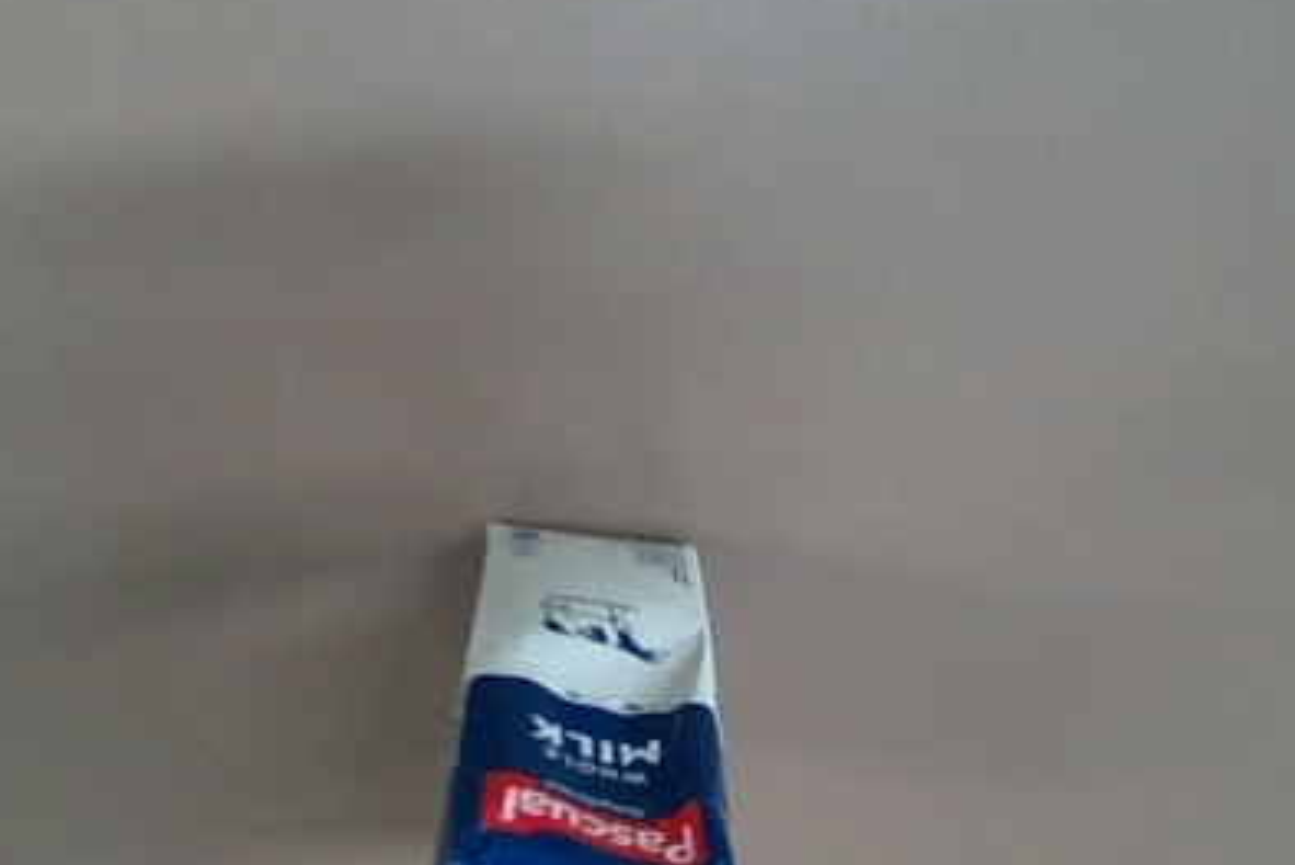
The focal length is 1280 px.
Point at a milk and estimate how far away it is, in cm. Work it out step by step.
Position in the image: (583, 853)
Edges: (446, 825), (733, 858)
Size in pixels = sqrt((733 - 446)^2 + (858 - 825)^2) = 289 px
True size ≈ 6.9 cm
Distance = focal length * true size / size in pixels = 1280 * 6.9 / 289 = 30.6 cm
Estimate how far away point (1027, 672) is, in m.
0.481
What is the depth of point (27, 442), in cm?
44.6
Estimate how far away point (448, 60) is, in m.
0.399
